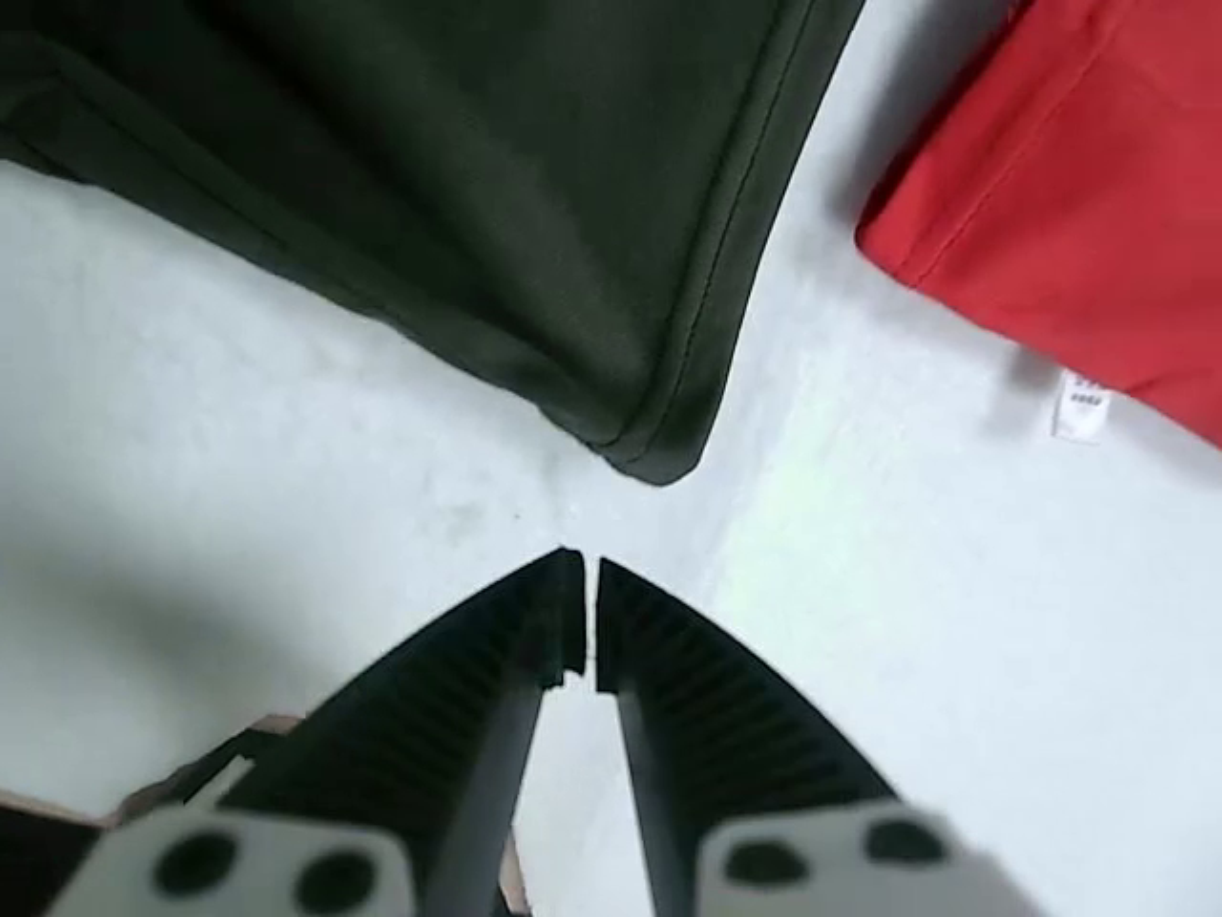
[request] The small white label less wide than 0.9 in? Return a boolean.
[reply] True
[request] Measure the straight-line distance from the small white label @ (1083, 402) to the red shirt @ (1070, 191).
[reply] Straight line: 2.2 in.
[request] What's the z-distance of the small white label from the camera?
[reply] The depth is 8.3 in.
